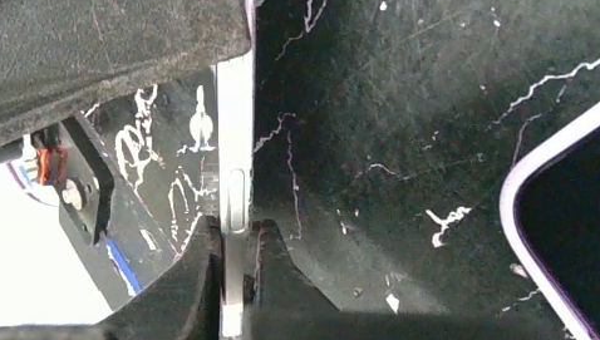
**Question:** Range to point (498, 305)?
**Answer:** 13.2 centimetres

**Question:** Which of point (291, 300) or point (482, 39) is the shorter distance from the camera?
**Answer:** Point (291, 300)

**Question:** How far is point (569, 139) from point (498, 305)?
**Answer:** 5.1 centimetres

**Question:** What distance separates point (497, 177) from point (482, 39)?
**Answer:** 3.0 centimetres

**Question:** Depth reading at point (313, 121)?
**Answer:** 15.9 centimetres

